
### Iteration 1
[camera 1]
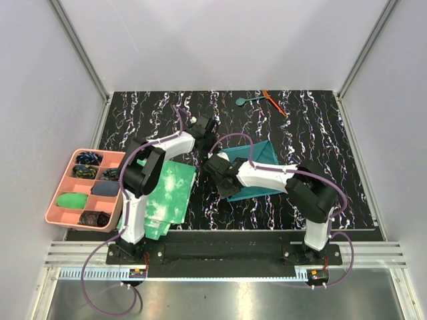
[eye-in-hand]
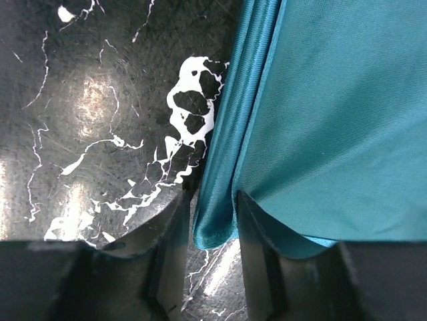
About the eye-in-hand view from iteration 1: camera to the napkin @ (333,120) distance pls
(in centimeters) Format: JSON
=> {"answer_cm": 12.9}

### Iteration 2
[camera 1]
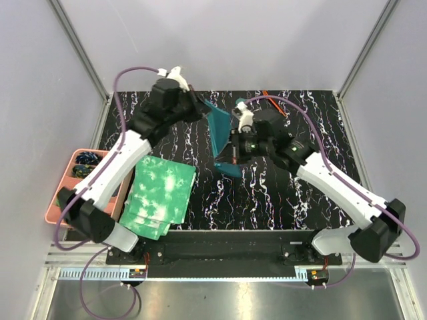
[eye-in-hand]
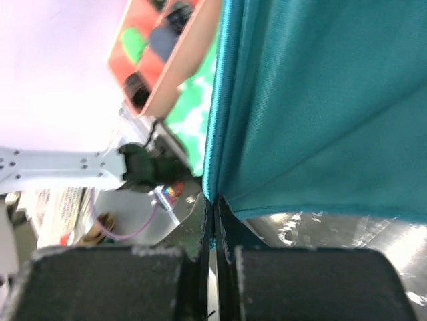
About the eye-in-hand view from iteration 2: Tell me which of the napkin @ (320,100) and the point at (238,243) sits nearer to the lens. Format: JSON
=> {"answer": "point at (238,243)"}
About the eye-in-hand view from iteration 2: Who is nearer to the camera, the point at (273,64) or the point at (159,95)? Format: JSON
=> {"answer": "point at (273,64)"}
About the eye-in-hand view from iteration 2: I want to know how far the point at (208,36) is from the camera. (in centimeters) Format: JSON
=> {"answer_cm": 47.5}
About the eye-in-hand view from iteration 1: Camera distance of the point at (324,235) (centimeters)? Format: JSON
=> {"answer_cm": 16.9}
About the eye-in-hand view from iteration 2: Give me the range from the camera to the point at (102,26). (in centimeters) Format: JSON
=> {"answer_cm": 59.8}
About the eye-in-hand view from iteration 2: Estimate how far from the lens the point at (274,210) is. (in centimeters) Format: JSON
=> {"answer_cm": 18.3}
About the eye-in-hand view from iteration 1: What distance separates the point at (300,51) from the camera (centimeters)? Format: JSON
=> {"answer_cm": 11.2}
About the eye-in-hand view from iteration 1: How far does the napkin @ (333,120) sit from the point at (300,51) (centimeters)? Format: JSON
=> {"answer_cm": 3.9}
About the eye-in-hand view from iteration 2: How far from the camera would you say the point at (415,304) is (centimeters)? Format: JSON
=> {"answer_cm": 30.0}
